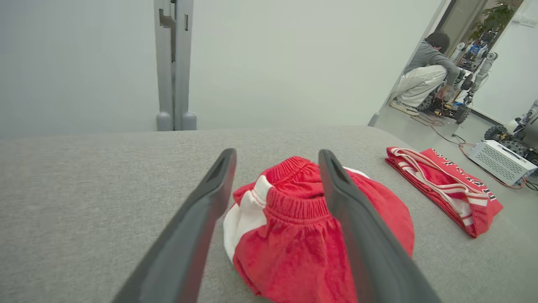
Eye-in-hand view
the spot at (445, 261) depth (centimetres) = 24.3
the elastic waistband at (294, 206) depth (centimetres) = 13.9
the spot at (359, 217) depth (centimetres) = 6.9
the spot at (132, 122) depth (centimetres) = 56.5
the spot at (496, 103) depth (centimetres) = 253.6
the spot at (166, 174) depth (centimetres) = 24.3
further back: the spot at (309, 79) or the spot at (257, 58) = spot at (309, 79)
